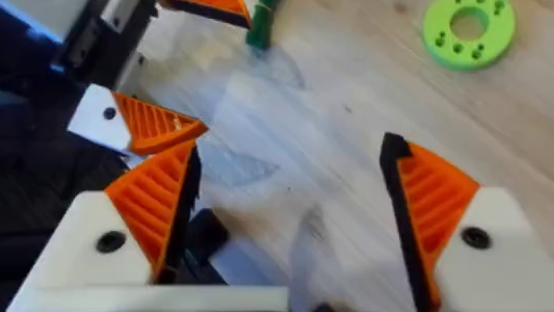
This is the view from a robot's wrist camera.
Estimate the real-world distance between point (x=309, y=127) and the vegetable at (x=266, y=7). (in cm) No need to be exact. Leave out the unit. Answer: 16
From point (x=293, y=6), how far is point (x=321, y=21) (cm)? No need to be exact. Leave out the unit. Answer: 5
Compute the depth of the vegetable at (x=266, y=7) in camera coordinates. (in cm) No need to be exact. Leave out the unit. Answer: 48
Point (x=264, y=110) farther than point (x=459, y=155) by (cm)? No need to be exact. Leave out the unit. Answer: 7
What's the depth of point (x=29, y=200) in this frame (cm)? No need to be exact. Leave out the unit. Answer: 154
